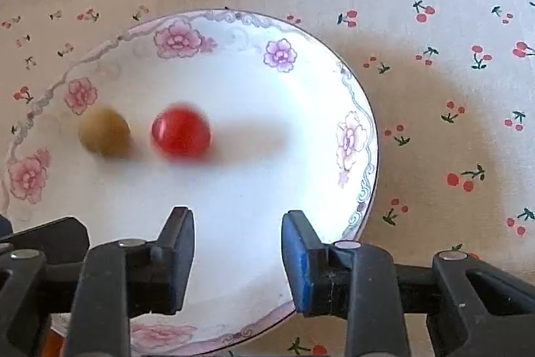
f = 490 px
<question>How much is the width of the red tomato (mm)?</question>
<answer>Roughly 29 millimetres.</answer>
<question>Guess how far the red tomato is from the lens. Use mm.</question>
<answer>Roughly 232 millimetres.</answer>
